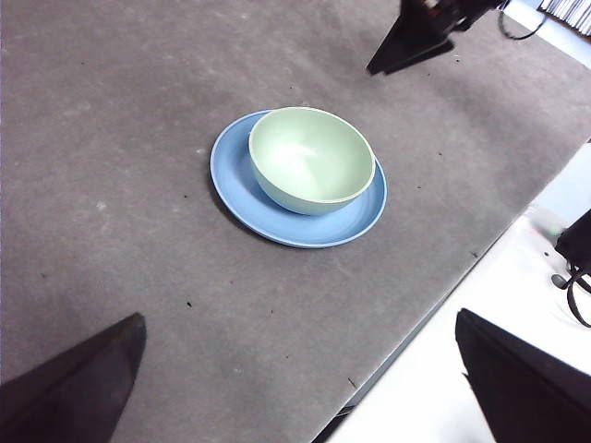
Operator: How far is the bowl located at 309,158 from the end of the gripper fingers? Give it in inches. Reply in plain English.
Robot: Distance from the fingertips to the bowl located at 309,158: 16 inches.
